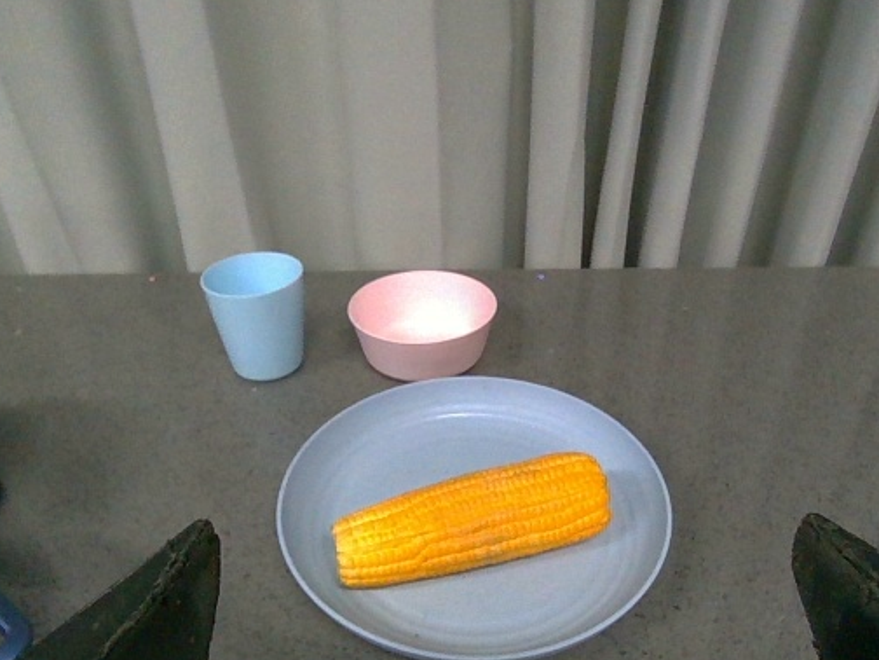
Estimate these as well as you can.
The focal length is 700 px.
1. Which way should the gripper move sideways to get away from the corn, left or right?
left
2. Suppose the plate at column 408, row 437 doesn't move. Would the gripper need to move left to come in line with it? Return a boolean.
True
